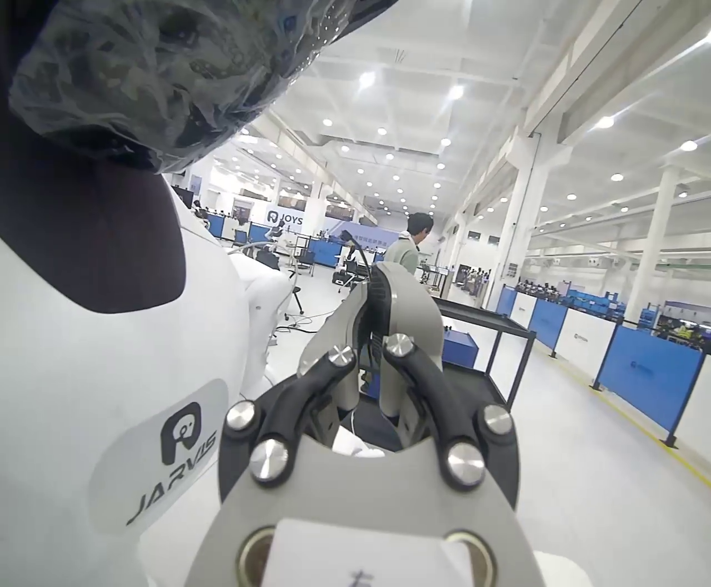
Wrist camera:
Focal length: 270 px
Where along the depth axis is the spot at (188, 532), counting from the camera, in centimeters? ~90.0 centimeters.
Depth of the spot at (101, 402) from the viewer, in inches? ~4.5 inches.
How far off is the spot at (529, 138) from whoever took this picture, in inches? ~176.4 inches.
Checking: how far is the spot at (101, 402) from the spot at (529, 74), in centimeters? ~540.5 centimeters.
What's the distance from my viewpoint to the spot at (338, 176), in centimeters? ~660.3 centimeters.
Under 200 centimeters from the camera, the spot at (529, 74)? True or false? False.
